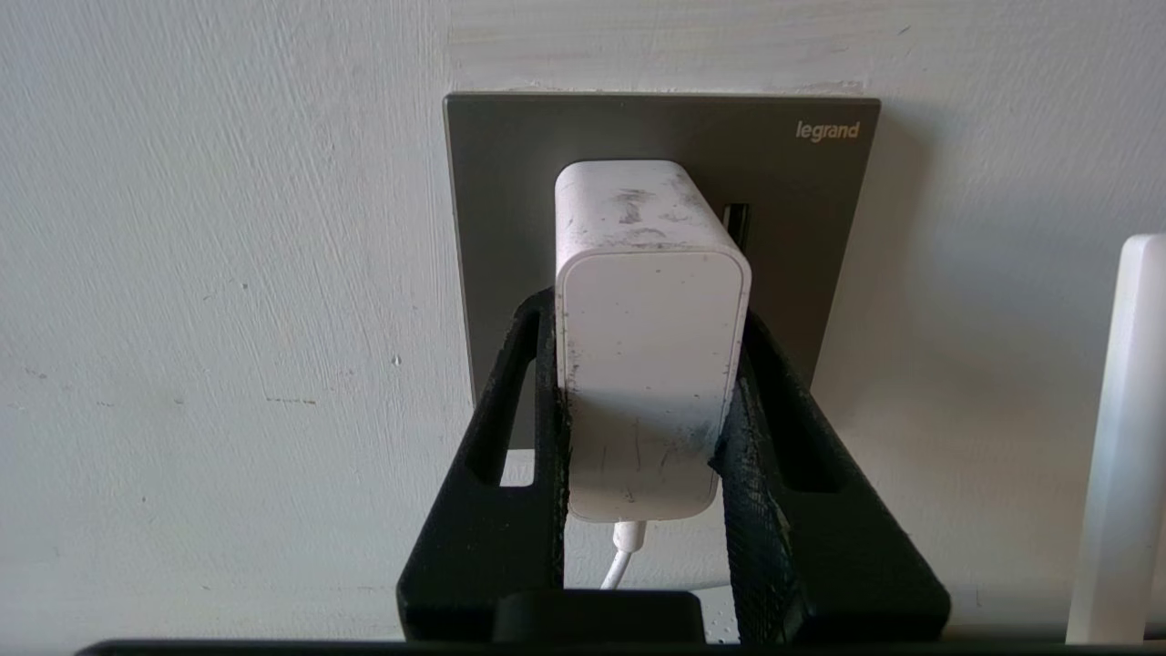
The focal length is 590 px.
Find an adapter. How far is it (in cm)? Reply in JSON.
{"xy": [651, 363], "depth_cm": 9.8}
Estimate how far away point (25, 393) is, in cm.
15.5
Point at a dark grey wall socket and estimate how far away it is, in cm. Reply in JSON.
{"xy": [509, 182], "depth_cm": 12.5}
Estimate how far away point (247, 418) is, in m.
0.161
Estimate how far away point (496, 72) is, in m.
0.122
